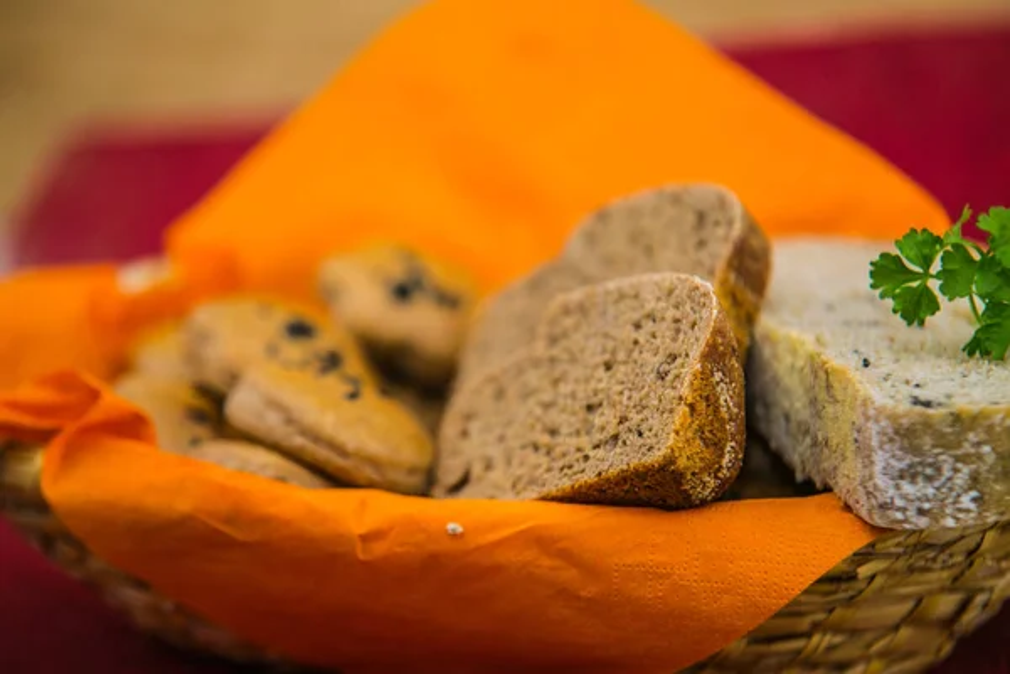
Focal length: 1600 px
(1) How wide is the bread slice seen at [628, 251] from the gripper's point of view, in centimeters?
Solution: 6.4 cm.
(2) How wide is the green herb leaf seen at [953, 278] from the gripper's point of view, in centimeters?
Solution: 3.7 cm.
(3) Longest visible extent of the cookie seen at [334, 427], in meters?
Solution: 0.066 m.
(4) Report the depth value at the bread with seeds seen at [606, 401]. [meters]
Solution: 0.457 m.
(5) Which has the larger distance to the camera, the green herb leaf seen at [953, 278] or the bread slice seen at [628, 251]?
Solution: The bread slice.
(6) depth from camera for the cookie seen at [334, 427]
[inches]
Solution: 19.3 in.
